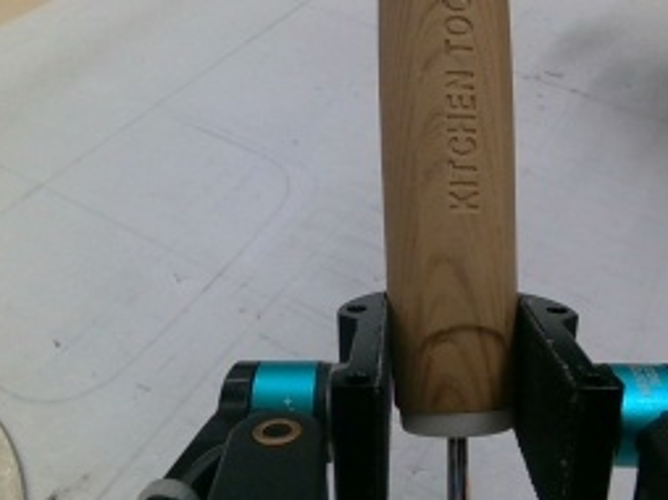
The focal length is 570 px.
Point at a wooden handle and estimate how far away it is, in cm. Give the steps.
Position in the image: (445, 35)
Edges: (386, 219), (515, 216)
Size in pixels = √((515 − 386)² + (219 − 216)²) = 129 px
Actual size ≈ 1.9 cm
Distance from the camera = focal length × actual size / size in pixels = 570 × 1.9 / 129 = 8.4 cm
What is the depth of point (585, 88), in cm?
31.8
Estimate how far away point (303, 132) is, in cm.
28.3
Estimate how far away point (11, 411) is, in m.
0.188
